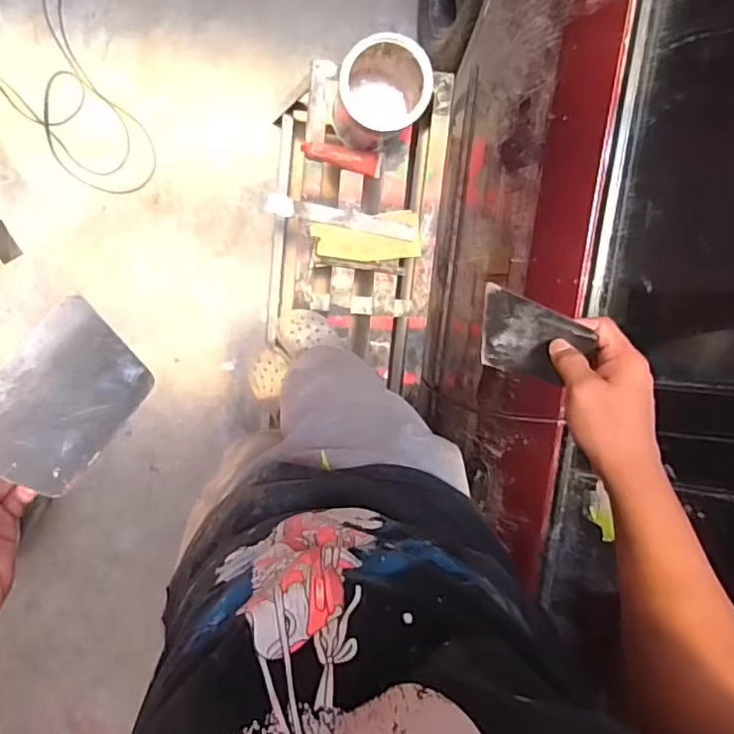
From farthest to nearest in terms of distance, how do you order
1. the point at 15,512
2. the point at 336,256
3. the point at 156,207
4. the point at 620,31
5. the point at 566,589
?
the point at 156,207
the point at 336,256
the point at 566,589
the point at 620,31
the point at 15,512

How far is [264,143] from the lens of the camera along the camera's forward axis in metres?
1.586

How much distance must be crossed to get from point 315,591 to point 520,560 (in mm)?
747

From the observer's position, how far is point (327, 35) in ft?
5.241

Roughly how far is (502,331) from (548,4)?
66.2 cm

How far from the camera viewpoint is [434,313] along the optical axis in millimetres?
1311

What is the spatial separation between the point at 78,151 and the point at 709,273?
1573mm

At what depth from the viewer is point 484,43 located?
1115 mm

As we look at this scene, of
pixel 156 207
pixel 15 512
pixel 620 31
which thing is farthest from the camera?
pixel 156 207

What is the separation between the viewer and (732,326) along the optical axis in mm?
958

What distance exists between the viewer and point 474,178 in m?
1.196

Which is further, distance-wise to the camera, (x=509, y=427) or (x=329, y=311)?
(x=329, y=311)

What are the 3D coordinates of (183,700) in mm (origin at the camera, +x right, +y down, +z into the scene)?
(-88, 157, 271)

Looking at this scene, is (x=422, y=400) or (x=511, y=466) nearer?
(x=511, y=466)

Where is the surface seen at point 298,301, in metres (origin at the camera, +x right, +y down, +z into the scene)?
(-0.156, -0.148, 1.238)

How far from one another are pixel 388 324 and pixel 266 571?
95.9cm

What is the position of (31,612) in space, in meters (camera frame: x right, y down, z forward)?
(-1.025, 0.744, 1.674)

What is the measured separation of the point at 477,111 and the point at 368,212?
0.298m

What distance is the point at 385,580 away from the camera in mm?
340

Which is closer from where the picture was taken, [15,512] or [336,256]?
[15,512]

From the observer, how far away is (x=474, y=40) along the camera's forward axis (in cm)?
115.3

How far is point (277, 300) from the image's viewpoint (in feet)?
5.180

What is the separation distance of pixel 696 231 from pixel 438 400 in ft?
1.804
